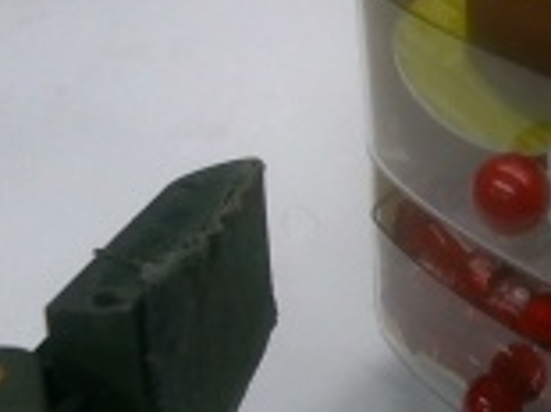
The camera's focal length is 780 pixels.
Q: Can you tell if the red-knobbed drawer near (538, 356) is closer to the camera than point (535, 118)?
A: No
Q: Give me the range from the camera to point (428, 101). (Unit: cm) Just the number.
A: 17.8
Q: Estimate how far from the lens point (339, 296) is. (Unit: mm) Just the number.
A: 318
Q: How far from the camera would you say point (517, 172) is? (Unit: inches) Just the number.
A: 6.1
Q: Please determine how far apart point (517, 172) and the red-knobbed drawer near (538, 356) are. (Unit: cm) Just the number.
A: 7.2
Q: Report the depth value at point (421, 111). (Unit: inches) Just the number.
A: 7.2
